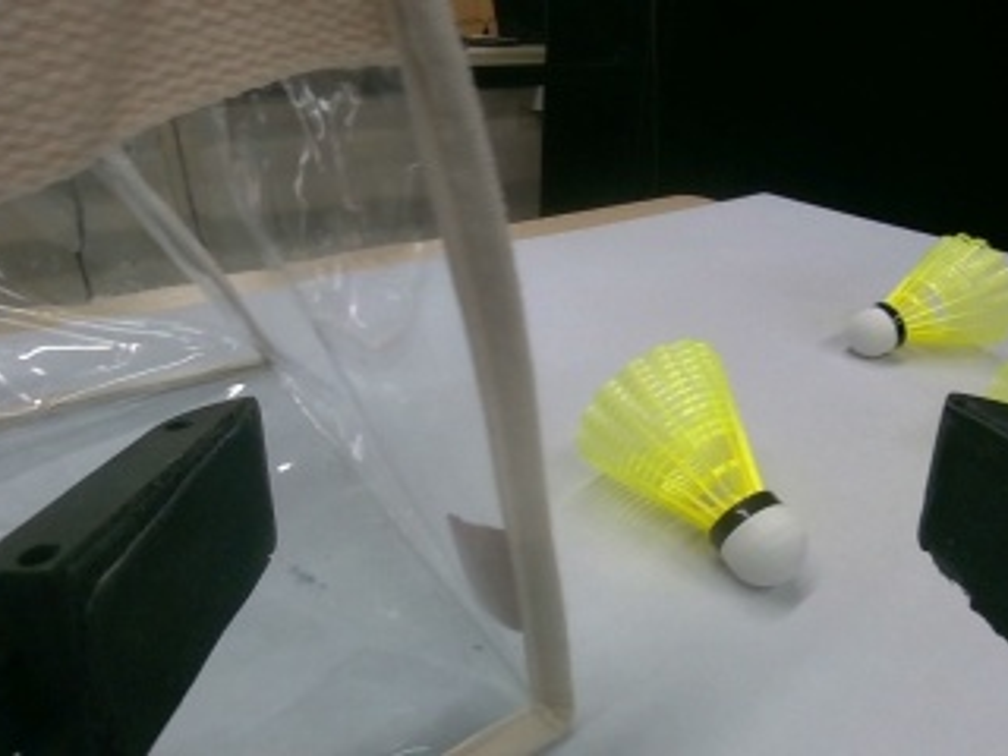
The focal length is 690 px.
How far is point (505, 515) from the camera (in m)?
0.148
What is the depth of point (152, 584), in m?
0.062
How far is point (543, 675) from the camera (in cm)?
16.9
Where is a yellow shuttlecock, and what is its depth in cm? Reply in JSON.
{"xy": [663, 436], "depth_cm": 23.4}
